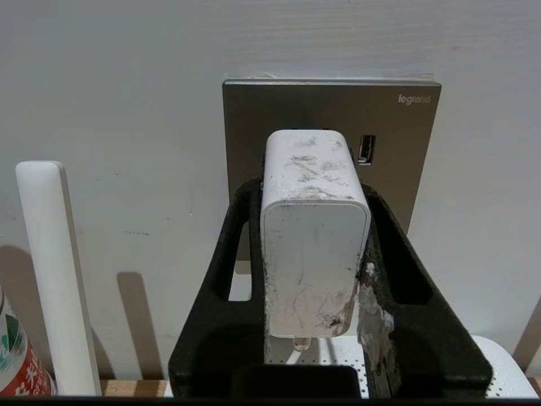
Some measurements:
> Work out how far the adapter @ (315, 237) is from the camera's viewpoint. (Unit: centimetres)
9.9 centimetres
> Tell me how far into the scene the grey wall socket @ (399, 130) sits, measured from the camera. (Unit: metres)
0.156 metres
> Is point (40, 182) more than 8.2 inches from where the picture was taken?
No
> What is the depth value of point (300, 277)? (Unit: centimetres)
10.6 centimetres
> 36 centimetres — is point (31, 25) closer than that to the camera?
Yes
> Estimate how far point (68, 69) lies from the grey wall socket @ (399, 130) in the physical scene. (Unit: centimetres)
14.2 centimetres
